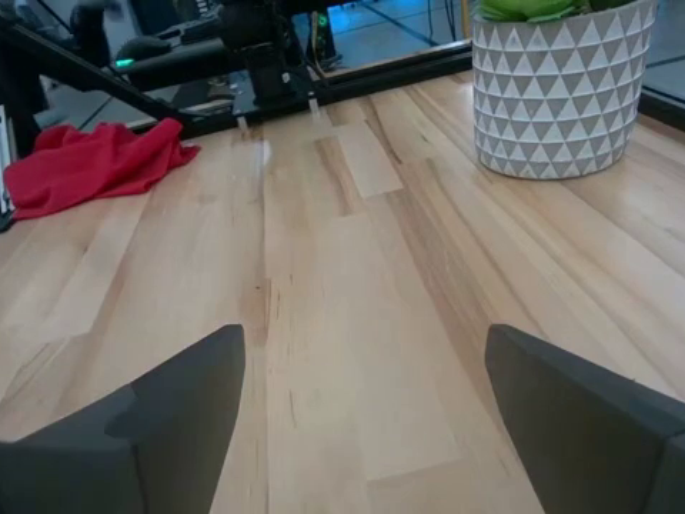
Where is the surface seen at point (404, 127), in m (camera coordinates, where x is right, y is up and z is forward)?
(0.073, 0.152, 0.548)

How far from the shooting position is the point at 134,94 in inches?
25.87

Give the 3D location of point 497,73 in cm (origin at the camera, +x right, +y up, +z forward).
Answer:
(12.2, 14.5, 36.8)

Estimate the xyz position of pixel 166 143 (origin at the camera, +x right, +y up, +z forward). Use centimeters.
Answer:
(-22.6, 14.5, 58.5)

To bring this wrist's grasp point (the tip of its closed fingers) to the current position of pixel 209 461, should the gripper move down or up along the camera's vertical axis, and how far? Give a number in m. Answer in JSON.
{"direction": "down", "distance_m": 0.018}

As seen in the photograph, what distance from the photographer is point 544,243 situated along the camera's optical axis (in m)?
0.328

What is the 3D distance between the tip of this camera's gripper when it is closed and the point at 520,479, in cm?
13.8

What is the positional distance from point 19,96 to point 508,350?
74.6 cm

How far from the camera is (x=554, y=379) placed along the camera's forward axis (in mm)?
81

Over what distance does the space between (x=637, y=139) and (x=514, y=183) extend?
12.8 centimetres

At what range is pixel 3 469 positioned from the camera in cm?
3.6

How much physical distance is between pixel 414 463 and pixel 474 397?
47 mm

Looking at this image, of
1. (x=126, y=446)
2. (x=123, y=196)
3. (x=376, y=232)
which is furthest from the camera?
(x=123, y=196)

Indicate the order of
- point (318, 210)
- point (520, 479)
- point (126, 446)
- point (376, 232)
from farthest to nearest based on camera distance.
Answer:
point (318, 210) > point (376, 232) > point (520, 479) > point (126, 446)

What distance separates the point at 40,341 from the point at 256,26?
47.2 cm

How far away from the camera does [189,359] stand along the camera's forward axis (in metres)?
0.084

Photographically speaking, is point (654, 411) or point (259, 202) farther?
point (259, 202)

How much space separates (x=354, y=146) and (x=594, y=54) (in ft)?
0.861

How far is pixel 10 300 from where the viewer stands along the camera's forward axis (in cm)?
40.3

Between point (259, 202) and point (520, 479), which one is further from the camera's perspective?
point (259, 202)

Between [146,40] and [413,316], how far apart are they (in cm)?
97.1

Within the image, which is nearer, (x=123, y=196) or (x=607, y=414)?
(x=607, y=414)

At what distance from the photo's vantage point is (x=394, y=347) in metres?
0.276

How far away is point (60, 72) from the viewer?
619 mm

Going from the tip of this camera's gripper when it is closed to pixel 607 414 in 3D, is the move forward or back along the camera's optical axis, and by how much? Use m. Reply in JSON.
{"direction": "back", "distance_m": 0.040}

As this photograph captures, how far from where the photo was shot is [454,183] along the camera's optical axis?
0.422m

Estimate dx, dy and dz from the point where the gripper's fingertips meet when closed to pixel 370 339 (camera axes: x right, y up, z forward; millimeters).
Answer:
(10, -31, 175)
